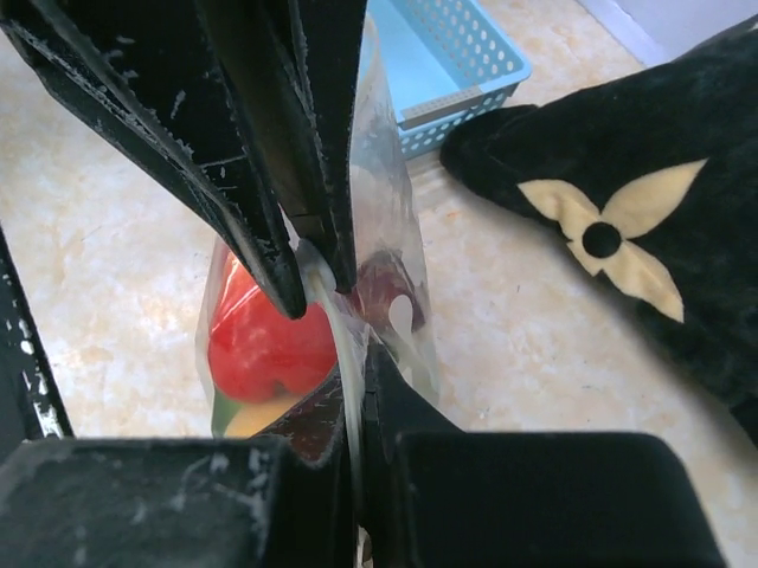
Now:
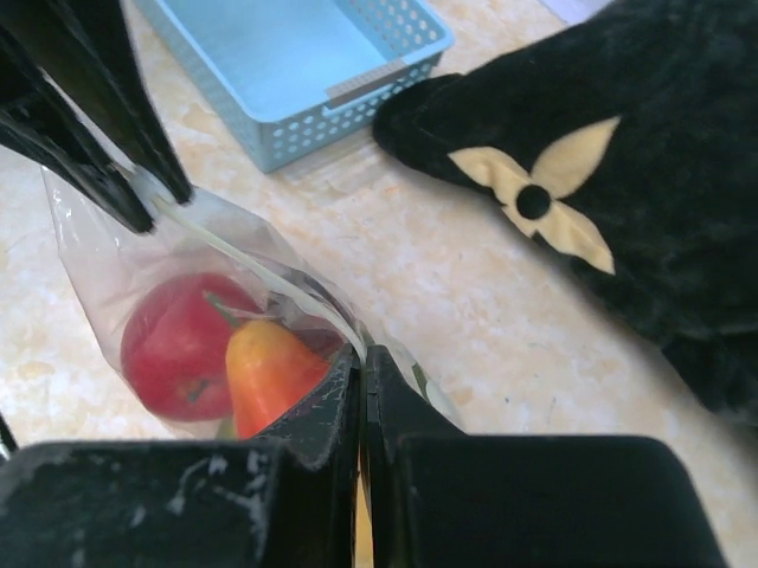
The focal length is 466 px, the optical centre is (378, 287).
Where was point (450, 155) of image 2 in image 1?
[519, 185]
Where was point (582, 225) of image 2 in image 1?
[652, 268]
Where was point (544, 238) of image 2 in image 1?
[609, 278]
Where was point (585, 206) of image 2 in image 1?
[658, 249]
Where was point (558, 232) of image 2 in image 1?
[625, 273]
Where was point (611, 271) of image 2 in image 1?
[681, 319]
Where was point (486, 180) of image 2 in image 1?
[553, 213]
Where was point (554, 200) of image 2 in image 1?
[625, 240]
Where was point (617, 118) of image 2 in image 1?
[704, 162]
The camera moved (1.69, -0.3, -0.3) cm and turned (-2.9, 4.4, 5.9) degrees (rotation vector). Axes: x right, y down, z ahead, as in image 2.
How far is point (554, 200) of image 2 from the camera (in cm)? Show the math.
Match in image 1: (625, 240)
Lens distortion: small
With the camera's turn undone = (625, 240) rotated by (2.9, -4.4, -5.9) degrees = (576, 196)
Shift in x = 576 - 554 = 22 px
Pixels from centre = 576 - 378 = 198 px
Depth = (focal length · move right - pixels from centre · move ahead) / shift = (466 · 1.69 - 198 · (-0.3)) / 22 = (787.54 - (-59.4)) / 22 = 846.94 / 22 = 38.5 cm
